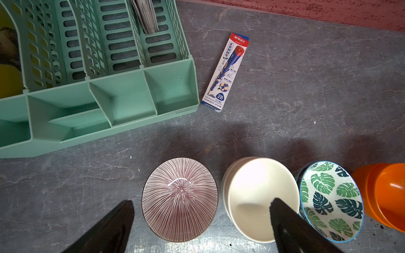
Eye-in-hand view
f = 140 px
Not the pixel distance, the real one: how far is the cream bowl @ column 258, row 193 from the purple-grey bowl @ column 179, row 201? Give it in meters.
That's roughly 0.146 meters.
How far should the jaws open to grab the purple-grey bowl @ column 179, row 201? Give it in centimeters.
Close to 11.4 centimeters.
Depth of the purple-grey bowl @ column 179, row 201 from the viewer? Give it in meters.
It's roughly 0.252 meters from the lens.
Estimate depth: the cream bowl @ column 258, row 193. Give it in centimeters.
The cream bowl @ column 258, row 193 sits about 26.4 centimeters away.
